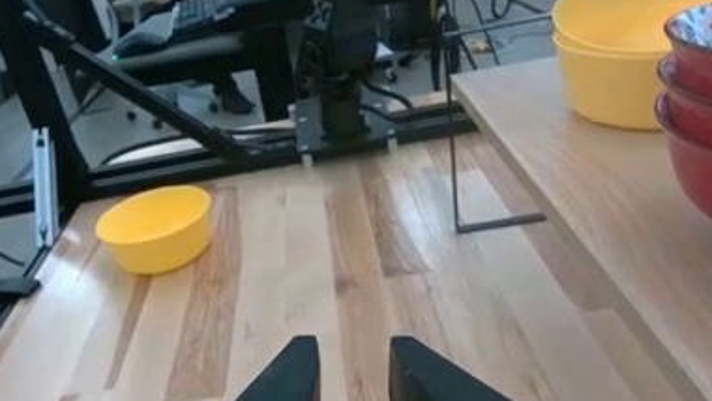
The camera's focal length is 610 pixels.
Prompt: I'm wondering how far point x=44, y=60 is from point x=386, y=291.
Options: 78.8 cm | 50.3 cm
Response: 50.3 cm

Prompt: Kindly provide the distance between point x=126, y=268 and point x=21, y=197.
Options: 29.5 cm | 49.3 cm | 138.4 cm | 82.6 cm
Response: 29.5 cm

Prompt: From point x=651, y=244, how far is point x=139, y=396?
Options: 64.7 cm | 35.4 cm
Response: 35.4 cm

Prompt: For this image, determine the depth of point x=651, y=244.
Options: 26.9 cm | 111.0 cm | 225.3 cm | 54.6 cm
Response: 26.9 cm

